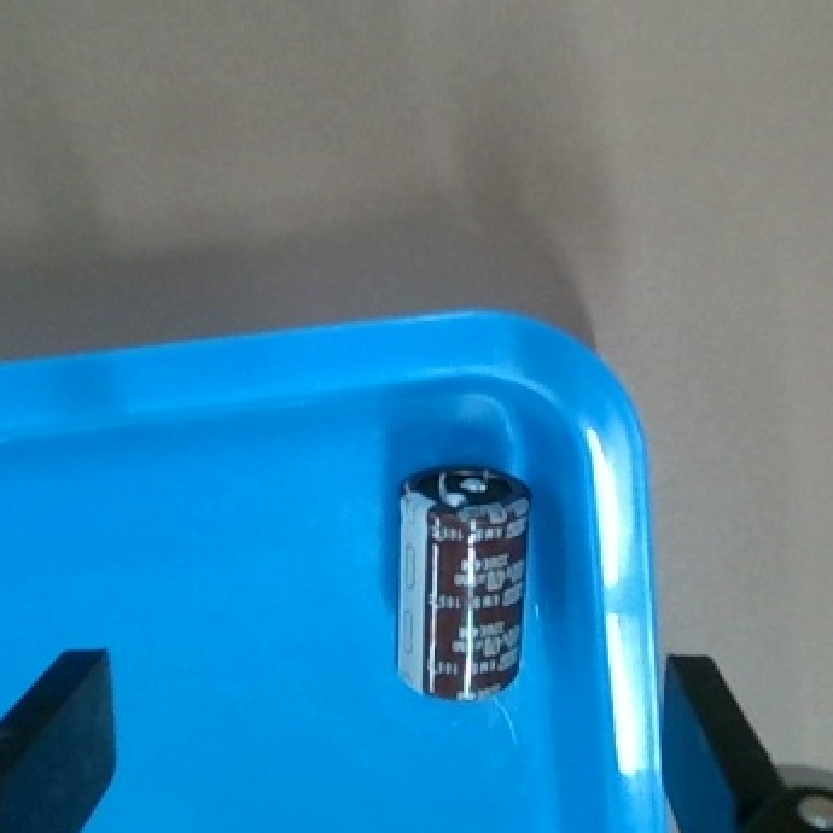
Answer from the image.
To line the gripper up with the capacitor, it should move 0.6 inches right and 1.0 inches up.
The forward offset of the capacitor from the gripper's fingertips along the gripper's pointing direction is 1.5 inches.
